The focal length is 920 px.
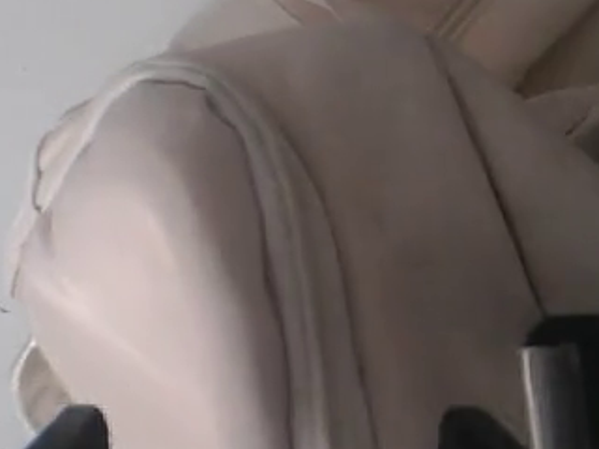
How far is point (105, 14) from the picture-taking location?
1.346 ft

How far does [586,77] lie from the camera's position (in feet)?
1.000

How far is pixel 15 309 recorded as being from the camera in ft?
1.304

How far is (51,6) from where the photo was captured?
16.68 inches

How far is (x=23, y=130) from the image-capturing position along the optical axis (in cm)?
41.6

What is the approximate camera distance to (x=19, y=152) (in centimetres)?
41.4

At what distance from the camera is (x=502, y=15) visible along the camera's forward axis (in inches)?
12.50

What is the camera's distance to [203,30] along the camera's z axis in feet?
1.260

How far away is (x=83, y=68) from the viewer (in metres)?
0.410
